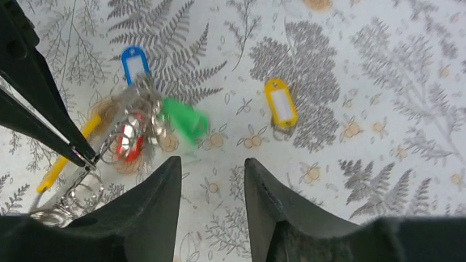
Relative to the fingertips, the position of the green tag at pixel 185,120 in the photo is higher.
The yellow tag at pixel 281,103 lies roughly 0.165 m from the fingertips.
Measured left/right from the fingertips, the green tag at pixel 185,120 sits 0.025 m left.
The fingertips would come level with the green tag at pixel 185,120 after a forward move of 0.103 m.
